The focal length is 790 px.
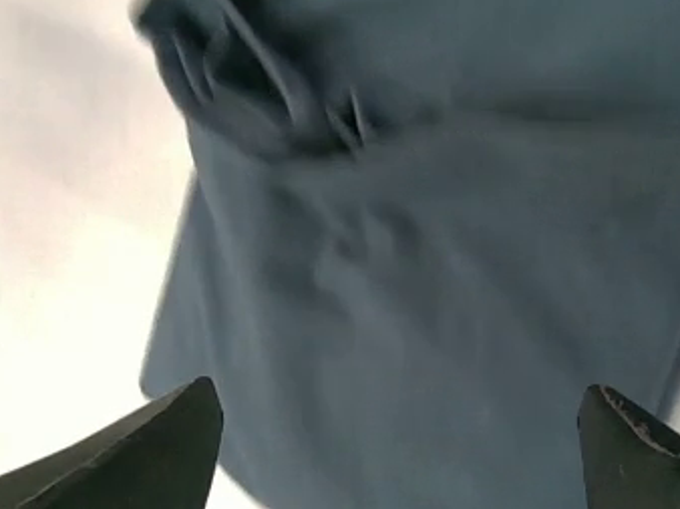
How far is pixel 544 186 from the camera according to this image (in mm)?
227

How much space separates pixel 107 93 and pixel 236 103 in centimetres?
14.3

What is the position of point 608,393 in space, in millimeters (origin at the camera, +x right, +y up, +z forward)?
(48, -25, 136)

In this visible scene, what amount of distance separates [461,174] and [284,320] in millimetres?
102

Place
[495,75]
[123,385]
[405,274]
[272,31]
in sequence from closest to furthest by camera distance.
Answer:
[495,75]
[405,274]
[272,31]
[123,385]

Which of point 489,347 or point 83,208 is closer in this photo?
point 489,347

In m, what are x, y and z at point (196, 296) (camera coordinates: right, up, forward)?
(-0.062, -0.019, 0.355)

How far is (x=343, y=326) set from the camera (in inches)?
11.35

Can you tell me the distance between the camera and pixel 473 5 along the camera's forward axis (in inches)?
9.53

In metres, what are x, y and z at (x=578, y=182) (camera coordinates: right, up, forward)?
(0.068, 0.021, 0.219)

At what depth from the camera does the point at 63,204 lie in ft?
1.51

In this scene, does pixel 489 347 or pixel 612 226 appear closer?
pixel 612 226

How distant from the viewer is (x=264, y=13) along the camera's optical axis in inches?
11.89

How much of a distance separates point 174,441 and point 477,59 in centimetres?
16.1

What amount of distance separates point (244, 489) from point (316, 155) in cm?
14.6

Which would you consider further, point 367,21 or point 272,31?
point 272,31

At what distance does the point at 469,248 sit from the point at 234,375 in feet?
0.44

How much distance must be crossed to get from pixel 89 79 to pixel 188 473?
1.103 feet

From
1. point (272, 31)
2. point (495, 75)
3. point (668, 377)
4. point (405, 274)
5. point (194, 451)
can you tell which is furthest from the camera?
point (272, 31)

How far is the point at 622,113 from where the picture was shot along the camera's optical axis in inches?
8.27

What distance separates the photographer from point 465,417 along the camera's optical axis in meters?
0.25

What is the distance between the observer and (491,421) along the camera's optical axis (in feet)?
0.81

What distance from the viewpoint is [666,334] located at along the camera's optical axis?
20.6cm
